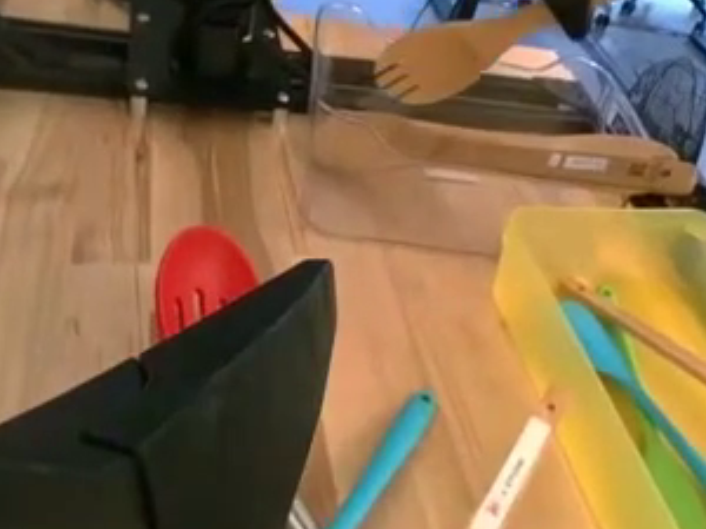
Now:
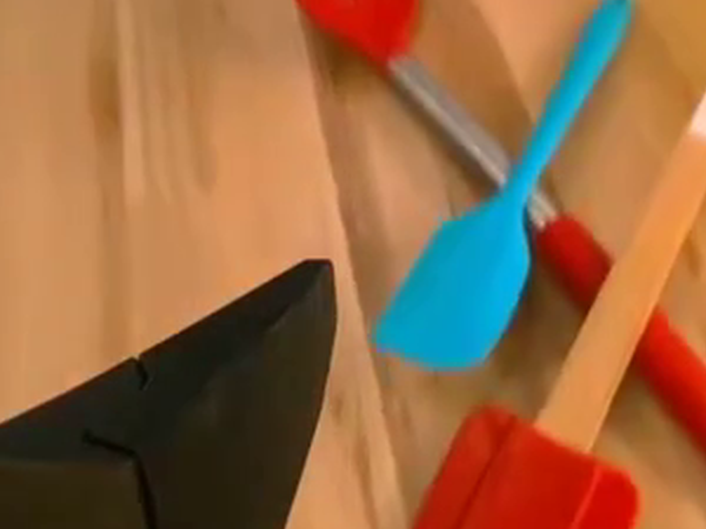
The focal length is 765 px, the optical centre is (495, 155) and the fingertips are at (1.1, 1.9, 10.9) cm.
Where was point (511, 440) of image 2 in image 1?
out of view
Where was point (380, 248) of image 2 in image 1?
out of view
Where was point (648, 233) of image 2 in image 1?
out of view
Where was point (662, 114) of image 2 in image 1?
[445, 509]
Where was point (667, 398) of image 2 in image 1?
out of view
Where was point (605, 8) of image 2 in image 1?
[413, 405]
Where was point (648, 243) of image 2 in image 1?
out of view
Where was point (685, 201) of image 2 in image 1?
out of view
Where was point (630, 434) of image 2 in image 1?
out of view
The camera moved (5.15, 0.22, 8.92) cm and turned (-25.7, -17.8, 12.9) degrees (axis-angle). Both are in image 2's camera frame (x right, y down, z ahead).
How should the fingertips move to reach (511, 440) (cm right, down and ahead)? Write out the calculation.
In image 1: out of view, so can't triangulate
Depth by eye ≈ 24.7 cm
Right of the camera = (x - centre x) × depth / focal length = (511 - 495) × 24.7 / 765 = 0.5 cm
Down from the camera = (y - centre y) × depth / focal length = (440 - 155) × 24.7 / 765 = 9.2 cm
From the fingertips = (right, down, depth) - fingertips = (0.5, 9.2, 24.7) - (1.1, 1.9, 10.9) = (-0.6, 7.3, 13.8) cm
Between the fingers? no
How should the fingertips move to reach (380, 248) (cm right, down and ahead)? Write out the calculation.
In image 1: out of view, so can't triangulate
Depth by eye ≈ 30.8 cm
Right of the camera = (x - centre x) × depth / focal length = (380 - 495) × 30.8 / 765 = -4.6 cm
Down from the camera = (y - centre y) × depth / focal length = (248 - 155) × 30.8 / 765 = 3.7 cm
From the fingertips = (right, down, depth) - fingertips = (-4.6, 3.7, 30.8) - (1.1, 1.9, 10.9) = (-5.7, 1.8, 19.9) cm
Between the fingers? no
